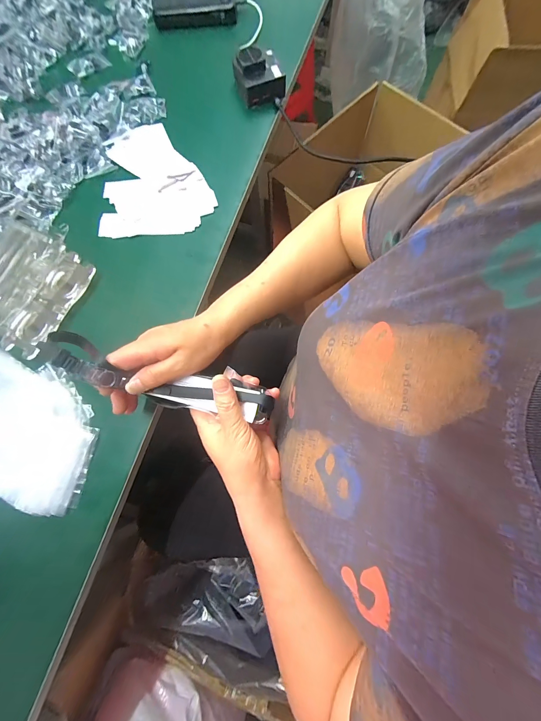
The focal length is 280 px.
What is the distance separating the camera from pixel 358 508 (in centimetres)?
19.6

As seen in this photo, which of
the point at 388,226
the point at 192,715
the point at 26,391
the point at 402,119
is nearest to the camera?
the point at 388,226

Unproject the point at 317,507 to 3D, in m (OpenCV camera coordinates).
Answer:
(0.038, 0.120, 0.230)

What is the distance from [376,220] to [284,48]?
88.7cm

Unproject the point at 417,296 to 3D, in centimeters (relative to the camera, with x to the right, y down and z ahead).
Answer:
(9.5, -4.1, 18.3)

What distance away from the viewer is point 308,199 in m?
0.906

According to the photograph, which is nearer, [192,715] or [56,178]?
[56,178]

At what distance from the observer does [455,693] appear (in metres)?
0.130

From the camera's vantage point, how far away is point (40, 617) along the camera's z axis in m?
0.469

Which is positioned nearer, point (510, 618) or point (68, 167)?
point (510, 618)

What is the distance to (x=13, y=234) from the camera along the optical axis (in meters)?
0.413

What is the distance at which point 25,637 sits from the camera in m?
0.444

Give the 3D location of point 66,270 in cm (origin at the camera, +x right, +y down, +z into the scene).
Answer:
(-28.8, -12.7, 40.1)

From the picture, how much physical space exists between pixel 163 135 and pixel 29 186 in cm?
22.9

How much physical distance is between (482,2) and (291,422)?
1.825 metres

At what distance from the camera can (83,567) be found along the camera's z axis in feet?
1.816

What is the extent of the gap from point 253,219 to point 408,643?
4.027 feet

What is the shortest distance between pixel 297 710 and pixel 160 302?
51.3cm

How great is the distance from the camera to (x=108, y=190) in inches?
18.22

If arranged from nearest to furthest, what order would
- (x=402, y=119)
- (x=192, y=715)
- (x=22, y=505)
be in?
(x=22, y=505) < (x=192, y=715) < (x=402, y=119)

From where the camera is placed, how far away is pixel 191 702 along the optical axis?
1.970 ft

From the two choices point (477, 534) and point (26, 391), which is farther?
point (26, 391)

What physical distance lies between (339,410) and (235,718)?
3.049ft
